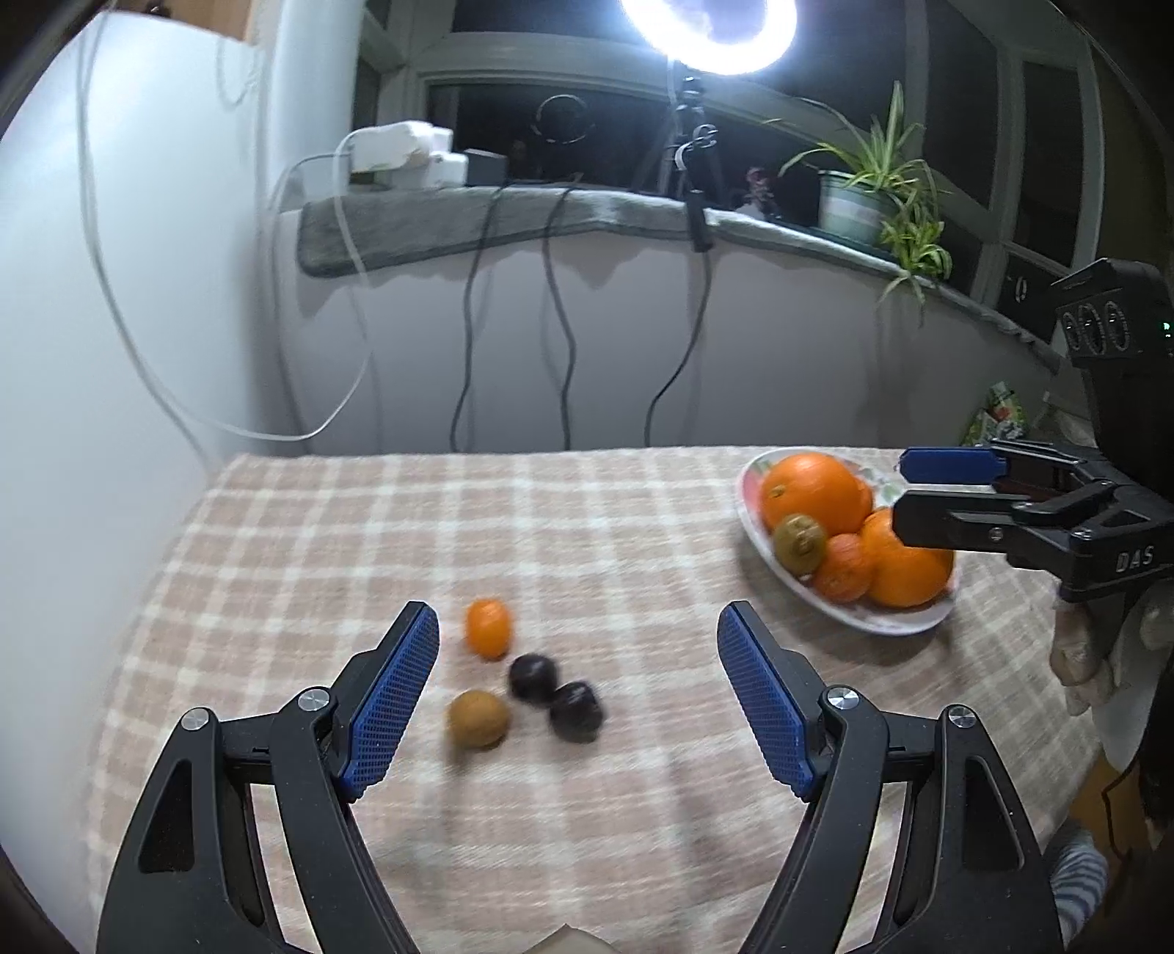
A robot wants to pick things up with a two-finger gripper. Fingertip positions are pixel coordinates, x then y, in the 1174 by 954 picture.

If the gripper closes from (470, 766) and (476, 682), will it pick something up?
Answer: Yes

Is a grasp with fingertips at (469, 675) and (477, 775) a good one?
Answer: Yes

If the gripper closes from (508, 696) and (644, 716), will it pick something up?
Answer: No

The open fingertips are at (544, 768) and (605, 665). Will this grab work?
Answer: Yes

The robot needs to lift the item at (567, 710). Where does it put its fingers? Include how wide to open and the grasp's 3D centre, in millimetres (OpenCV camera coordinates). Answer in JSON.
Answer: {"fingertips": [[549, 775], [597, 658]], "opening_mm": 65, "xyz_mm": [-2, 100, 183]}

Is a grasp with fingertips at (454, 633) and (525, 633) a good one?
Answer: Yes

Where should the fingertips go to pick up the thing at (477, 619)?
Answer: [[445, 636], [533, 629]]

